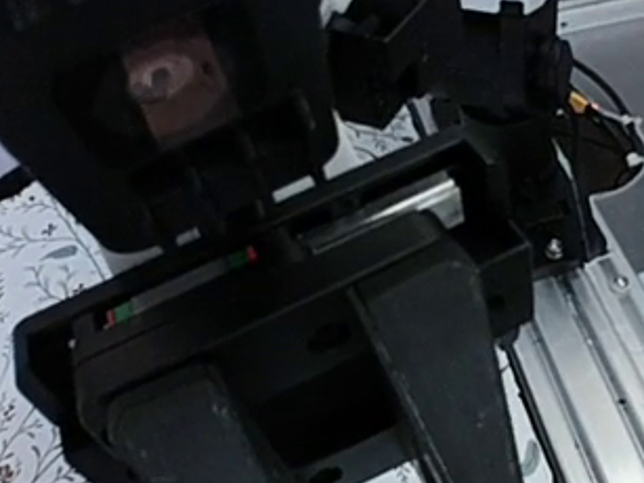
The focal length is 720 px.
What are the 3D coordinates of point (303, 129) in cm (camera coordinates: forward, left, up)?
(8.6, 0.2, 1.4)

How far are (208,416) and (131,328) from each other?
2.3cm

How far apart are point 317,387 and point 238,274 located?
1.06 inches

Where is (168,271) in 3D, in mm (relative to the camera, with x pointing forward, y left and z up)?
(127, 28, -6)

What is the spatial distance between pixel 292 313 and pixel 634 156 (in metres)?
0.432

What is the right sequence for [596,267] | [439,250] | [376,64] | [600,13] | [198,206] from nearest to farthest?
[198,206]
[439,250]
[376,64]
[596,267]
[600,13]

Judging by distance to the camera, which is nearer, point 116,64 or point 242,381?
point 116,64

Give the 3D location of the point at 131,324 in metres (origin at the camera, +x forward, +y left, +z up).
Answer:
(0.119, 0.033, -0.014)

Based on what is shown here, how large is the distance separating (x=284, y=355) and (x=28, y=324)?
5.0 cm

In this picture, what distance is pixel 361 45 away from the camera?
0.701ft

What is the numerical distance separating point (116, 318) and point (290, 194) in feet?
0.127

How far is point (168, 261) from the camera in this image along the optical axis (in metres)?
0.129

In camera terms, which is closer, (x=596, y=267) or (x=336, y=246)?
(x=336, y=246)

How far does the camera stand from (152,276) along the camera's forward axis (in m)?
0.127

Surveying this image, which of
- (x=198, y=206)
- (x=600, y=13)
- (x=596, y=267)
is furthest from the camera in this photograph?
(x=600, y=13)

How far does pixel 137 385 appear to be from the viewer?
0.111 meters

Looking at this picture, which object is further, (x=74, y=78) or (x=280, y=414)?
(x=280, y=414)

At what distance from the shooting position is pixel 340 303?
0.116 meters

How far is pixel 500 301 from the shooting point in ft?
0.473

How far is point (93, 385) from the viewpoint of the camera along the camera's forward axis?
4.43 inches

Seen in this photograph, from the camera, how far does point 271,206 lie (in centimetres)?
13.0

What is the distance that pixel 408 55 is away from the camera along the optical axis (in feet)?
0.723
